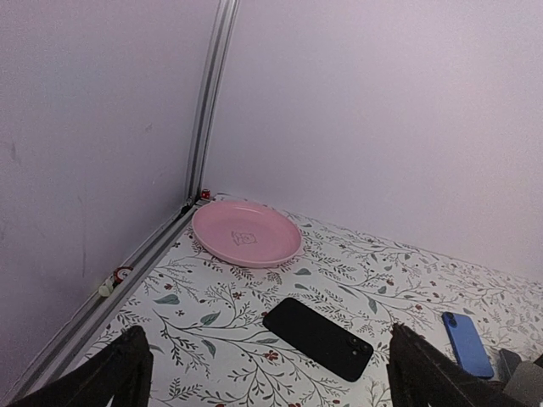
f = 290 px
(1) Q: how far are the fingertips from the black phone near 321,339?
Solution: approx. 0.287 m
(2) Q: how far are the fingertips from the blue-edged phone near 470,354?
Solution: approx. 0.447 m
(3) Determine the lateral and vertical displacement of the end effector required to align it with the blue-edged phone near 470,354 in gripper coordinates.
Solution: 0.320 m to the right, then 0.280 m down
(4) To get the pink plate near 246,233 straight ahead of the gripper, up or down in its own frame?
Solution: down
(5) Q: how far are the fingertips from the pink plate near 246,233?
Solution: approx. 0.442 m
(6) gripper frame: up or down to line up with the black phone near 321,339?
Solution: down
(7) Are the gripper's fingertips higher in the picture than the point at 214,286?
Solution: no
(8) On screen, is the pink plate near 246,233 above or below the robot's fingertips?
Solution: above
